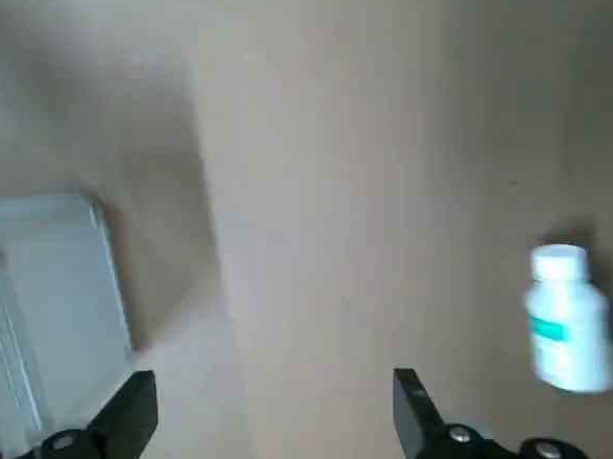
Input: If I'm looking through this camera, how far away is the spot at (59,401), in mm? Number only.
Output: 278
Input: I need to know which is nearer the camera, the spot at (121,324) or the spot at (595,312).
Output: spot at (595,312)
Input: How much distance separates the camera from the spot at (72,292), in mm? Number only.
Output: 297
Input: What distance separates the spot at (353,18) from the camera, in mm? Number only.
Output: 287
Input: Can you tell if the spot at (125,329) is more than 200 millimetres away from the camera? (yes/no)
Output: Yes.
